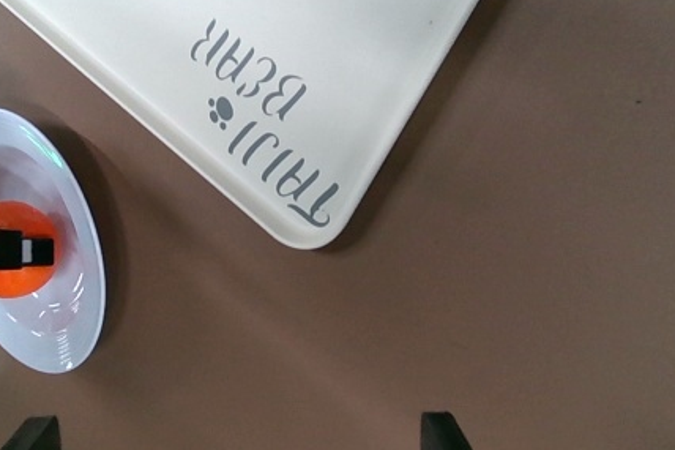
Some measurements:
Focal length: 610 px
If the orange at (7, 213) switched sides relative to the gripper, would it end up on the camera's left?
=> no
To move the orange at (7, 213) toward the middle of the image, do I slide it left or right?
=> right
